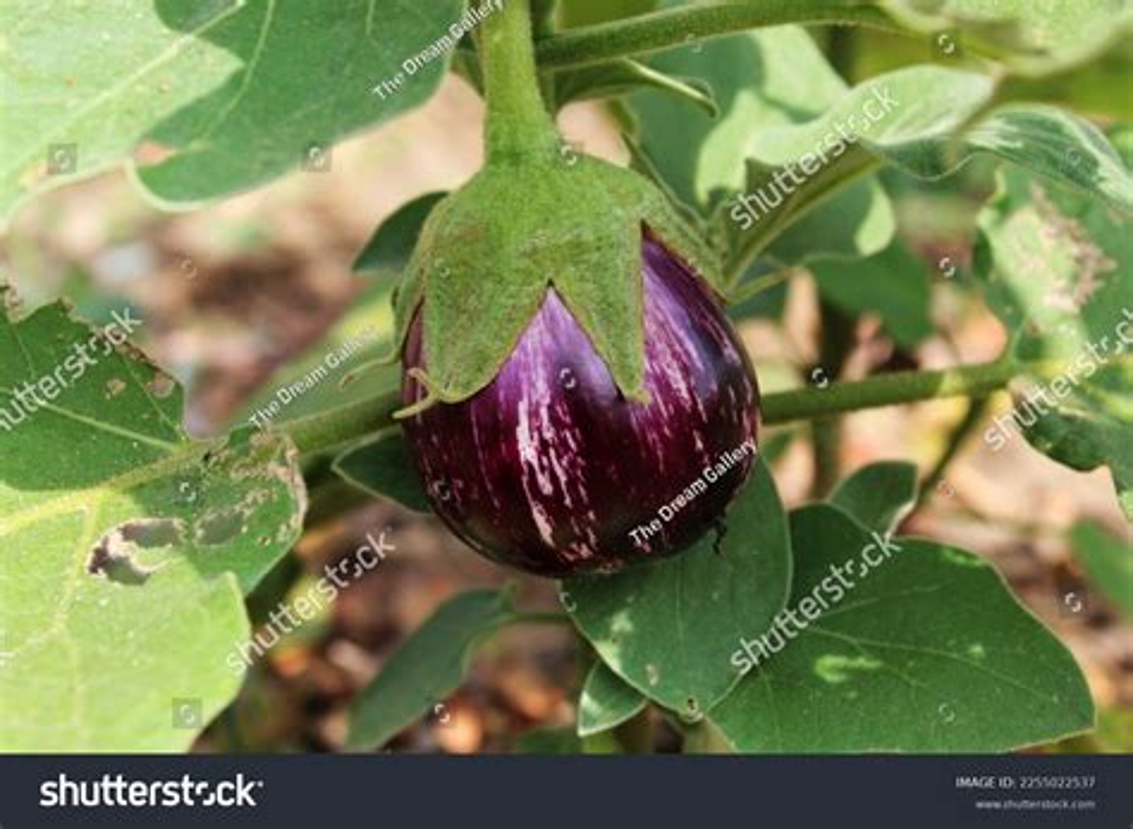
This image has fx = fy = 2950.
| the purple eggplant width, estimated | 6.5 centimetres |
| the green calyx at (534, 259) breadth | 5.6 centimetres |
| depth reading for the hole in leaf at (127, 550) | 57.5 centimetres |
